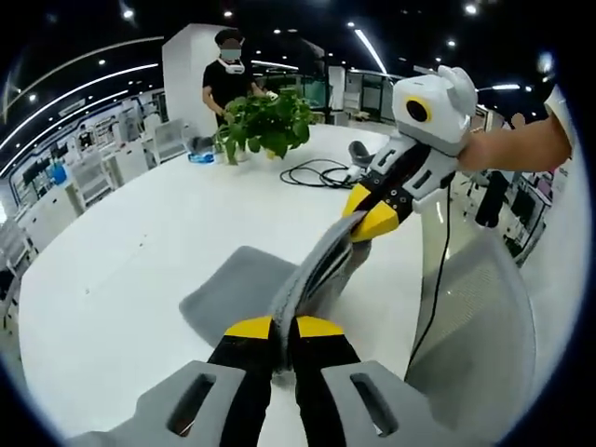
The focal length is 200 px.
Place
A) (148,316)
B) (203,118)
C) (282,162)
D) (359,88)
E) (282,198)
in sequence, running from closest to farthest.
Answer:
(148,316), (282,198), (282,162), (203,118), (359,88)

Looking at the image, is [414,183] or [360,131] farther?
[360,131]

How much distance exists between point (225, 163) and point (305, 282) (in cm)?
77.6

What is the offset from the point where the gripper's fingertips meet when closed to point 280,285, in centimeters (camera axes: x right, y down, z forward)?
(-1.6, 4.7, 19.6)

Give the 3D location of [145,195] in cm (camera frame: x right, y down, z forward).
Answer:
(-56.4, -12.4, 60.3)

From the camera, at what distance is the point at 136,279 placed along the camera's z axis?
0.308 metres

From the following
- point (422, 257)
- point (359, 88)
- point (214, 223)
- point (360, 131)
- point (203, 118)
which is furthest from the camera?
point (359, 88)

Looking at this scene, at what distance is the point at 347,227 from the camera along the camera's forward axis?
166 mm

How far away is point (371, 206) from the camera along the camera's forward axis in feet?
0.621

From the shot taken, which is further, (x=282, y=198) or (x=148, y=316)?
(x=282, y=198)

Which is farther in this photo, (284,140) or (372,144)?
(372,144)

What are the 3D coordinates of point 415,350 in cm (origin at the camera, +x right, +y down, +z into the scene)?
(19.0, 18.9, 21.4)

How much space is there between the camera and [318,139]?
1.110m

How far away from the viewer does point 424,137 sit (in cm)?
14.8

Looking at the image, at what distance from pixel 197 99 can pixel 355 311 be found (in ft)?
11.039

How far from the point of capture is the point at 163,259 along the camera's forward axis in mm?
359

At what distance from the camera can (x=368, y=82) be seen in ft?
15.934

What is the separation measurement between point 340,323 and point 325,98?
193.4 cm

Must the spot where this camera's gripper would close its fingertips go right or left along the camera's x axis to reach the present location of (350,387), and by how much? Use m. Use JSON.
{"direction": "right", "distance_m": 0.021}

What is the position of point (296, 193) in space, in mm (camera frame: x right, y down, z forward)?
(13, -98, 569)

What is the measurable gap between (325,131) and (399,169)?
1313 millimetres

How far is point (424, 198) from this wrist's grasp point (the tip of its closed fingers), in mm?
144

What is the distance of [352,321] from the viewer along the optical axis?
0.266 m

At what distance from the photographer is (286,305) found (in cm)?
11.3

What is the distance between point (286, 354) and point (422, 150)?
22.6 cm

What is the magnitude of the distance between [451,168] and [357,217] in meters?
0.108

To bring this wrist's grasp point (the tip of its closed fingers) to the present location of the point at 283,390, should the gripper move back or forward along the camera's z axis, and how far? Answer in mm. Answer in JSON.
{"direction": "forward", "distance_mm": 62}
